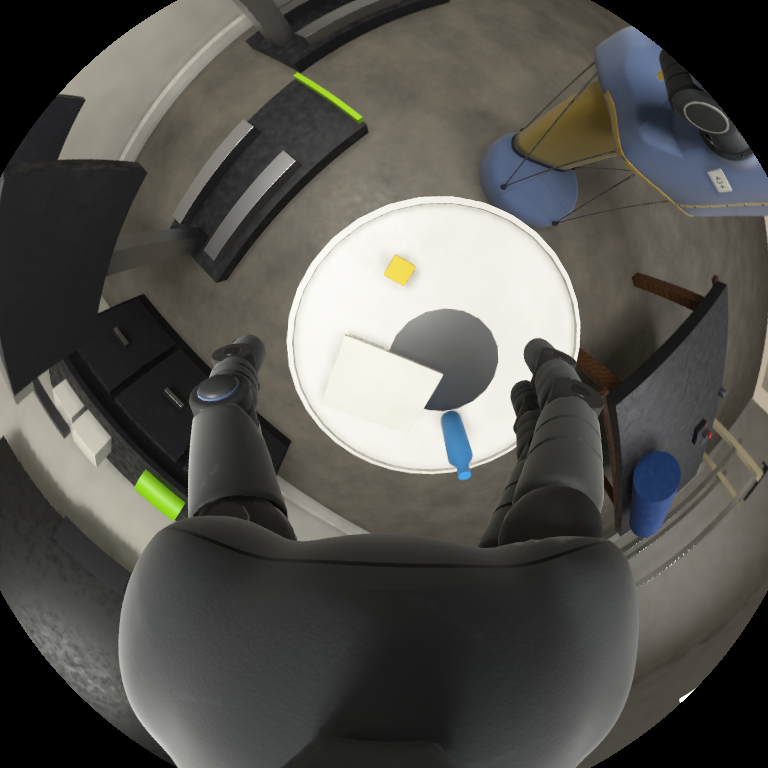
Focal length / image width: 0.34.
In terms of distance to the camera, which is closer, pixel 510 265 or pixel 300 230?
pixel 510 265

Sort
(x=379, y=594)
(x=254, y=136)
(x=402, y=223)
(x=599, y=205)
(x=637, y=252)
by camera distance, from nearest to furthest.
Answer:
(x=379, y=594) < (x=402, y=223) < (x=254, y=136) < (x=599, y=205) < (x=637, y=252)

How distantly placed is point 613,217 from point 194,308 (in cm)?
289.7

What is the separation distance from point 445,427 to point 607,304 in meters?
1.582

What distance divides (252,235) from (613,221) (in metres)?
2.224

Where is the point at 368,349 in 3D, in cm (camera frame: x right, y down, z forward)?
(-4.5, -10.0, 76.0)

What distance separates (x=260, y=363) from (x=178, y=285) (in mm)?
1949

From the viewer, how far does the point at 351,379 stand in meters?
0.813

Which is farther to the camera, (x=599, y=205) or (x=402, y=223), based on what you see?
(x=599, y=205)

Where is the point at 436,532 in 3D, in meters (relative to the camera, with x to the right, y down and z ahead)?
(0.599, 1.694, 2.630)

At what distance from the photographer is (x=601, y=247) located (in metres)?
1.111

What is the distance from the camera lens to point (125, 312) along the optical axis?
3.717 feet

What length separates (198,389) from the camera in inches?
3.39

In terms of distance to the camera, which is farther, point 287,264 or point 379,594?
point 287,264

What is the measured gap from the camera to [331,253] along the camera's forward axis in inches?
25.63

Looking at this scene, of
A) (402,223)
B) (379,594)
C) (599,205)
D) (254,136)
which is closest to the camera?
(379,594)

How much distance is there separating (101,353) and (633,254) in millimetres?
3488

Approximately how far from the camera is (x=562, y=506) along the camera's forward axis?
0.040 meters

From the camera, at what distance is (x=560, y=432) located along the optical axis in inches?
2.41

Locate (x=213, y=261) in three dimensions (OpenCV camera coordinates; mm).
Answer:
(-986, -709, 1183)

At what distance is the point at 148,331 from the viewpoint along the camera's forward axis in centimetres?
126.8

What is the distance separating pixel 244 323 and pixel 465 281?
1.402 m

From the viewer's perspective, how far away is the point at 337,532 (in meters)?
2.389
